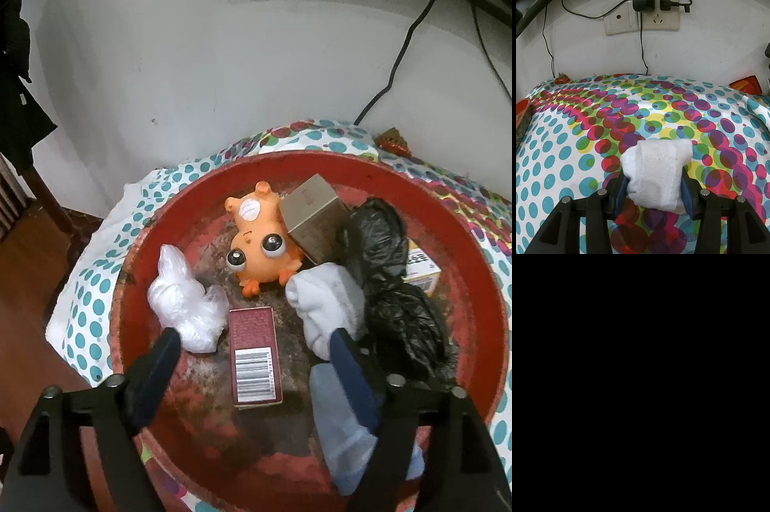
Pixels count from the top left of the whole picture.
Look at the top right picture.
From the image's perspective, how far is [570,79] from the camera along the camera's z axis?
381 mm

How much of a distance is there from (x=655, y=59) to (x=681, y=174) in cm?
26.2

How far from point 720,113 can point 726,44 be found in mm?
161

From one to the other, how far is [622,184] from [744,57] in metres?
0.32

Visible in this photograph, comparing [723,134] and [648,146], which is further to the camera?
[723,134]

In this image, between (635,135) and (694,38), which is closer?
(635,135)

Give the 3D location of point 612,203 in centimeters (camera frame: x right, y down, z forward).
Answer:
(-1.9, 4.6, 6.5)

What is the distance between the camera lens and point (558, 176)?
0.13 m

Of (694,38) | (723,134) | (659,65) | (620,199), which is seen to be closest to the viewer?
(620,199)

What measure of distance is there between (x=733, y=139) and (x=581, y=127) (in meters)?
0.24

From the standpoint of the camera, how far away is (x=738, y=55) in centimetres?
18.2

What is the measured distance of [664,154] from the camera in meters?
0.10

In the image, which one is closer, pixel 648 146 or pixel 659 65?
pixel 648 146

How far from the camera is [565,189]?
0.12 metres

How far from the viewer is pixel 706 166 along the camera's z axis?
124mm

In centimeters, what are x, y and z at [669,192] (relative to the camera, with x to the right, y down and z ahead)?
(2.0, 4.9, 8.4)

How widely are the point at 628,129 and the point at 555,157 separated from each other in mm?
125

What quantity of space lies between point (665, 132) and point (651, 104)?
67mm

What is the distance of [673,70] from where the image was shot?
0.27 meters

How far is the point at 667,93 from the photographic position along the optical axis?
0.759 ft

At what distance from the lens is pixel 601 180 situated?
0.419ft

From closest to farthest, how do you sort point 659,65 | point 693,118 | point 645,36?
1. point 693,118
2. point 645,36
3. point 659,65

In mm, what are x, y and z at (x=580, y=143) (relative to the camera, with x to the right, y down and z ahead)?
(-94, 23, 170)
